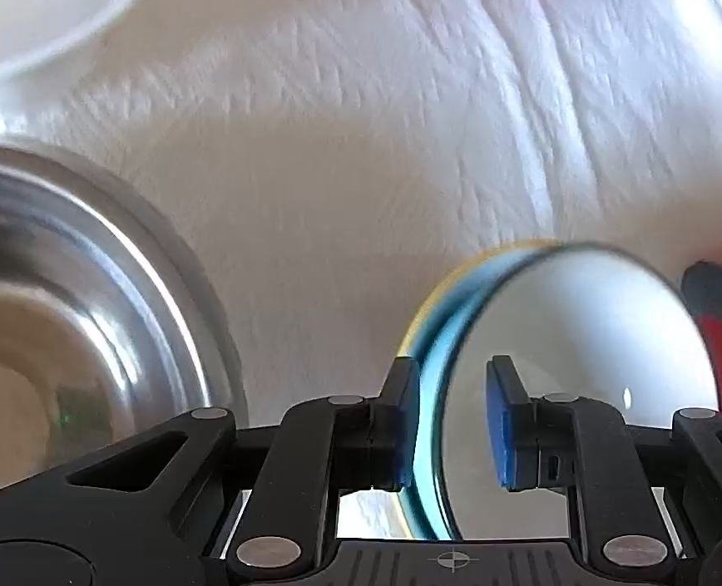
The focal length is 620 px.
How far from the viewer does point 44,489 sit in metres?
0.073

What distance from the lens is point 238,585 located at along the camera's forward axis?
6.3cm

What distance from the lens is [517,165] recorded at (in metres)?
0.321

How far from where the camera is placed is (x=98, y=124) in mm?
237

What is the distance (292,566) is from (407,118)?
0.264m

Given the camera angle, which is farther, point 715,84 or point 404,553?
point 715,84

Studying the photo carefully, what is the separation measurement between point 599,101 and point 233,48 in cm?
23.2

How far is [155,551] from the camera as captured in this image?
0.064 m

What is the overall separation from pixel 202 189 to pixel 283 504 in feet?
0.645

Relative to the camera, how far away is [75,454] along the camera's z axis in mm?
204

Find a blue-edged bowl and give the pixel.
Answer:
(581, 328)

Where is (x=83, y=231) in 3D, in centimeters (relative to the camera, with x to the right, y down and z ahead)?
(-8.7, -1.7, 18.0)

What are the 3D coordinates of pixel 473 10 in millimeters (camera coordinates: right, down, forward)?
(63, -163, 332)

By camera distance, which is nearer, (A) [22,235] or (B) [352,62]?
(A) [22,235]

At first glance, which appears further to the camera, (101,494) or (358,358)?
(358,358)

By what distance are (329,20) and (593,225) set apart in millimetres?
183

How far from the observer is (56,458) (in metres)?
0.201

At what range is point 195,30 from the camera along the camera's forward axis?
0.858 ft
